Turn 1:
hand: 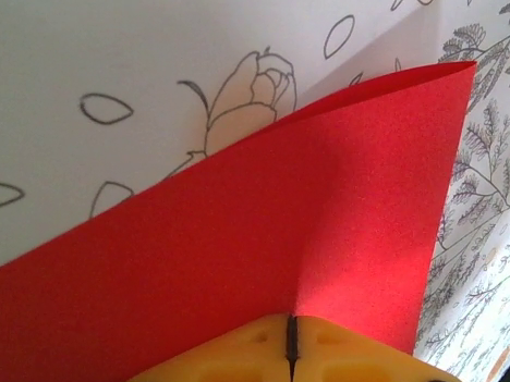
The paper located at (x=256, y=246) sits 31 millimetres from the gripper's fingertips.
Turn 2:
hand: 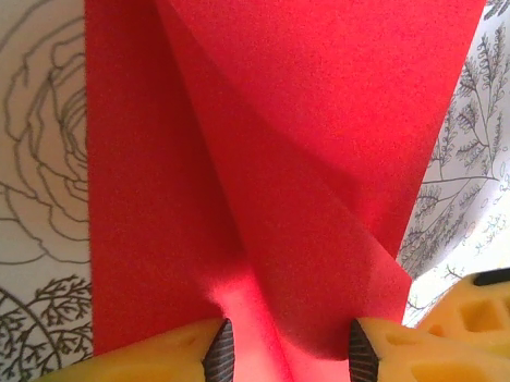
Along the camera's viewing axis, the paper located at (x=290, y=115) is 81 millimetres out.
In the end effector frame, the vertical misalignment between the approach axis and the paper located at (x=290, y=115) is 48 millimetres up.
